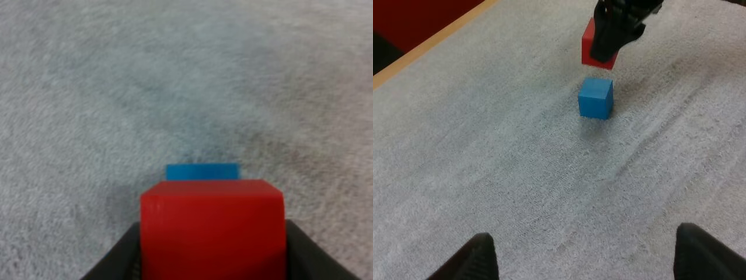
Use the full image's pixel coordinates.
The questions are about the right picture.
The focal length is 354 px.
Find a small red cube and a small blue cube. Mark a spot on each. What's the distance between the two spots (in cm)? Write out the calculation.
Small red cube: pixel (589, 41), depth: about 39.7 cm
Small blue cube: pixel (595, 98), depth: about 46.8 cm
Offset across the image: about 5.5 cm
Depth offset = 46.8 - 39.7 = 7.1 cm
Total distance = sqrt(offset across the image^2 + depth offset^2) = sqrt(5.5^2 + 7.1^2) = 9.0 cm
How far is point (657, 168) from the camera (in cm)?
43.3
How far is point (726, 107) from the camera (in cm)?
47.6
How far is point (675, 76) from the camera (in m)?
0.528
